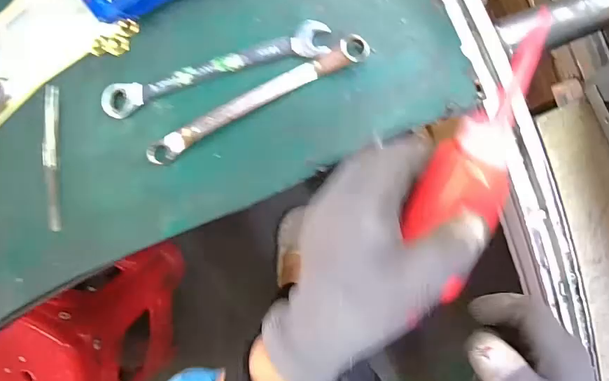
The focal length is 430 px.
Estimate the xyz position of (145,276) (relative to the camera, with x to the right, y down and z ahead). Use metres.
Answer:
(-0.390, 0.206, 0.983)

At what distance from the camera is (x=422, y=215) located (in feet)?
0.734

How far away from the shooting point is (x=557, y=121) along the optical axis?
347 millimetres

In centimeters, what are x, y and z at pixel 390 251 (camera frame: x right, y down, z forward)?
(4.0, 2.9, 19.9)

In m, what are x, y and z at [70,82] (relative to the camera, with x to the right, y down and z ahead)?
(-0.210, -0.096, 0.336)

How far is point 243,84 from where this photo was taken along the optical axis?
1.081 feet

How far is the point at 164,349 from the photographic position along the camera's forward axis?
987mm

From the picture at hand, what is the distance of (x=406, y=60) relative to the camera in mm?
320

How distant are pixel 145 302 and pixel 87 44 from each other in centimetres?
74.6

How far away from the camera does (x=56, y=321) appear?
0.684 m

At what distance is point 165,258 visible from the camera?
109.2cm

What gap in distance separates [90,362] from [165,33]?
2.112 feet

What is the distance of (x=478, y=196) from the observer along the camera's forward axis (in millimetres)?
216

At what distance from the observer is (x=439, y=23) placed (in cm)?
31.4
